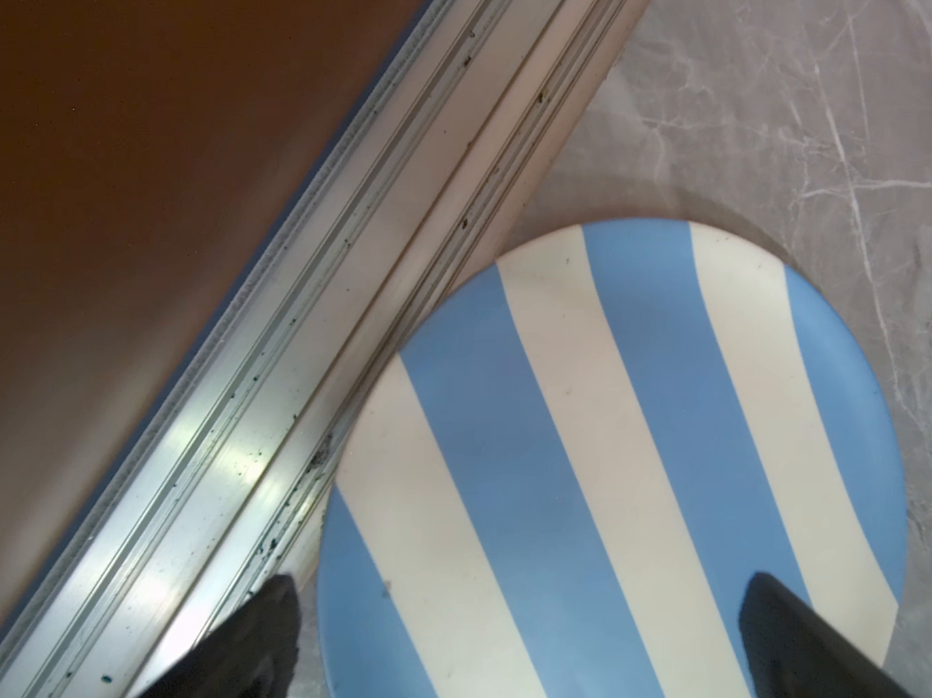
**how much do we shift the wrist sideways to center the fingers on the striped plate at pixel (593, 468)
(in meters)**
Right 0.021 m.

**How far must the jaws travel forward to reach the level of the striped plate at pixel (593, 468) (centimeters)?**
5.1 cm.

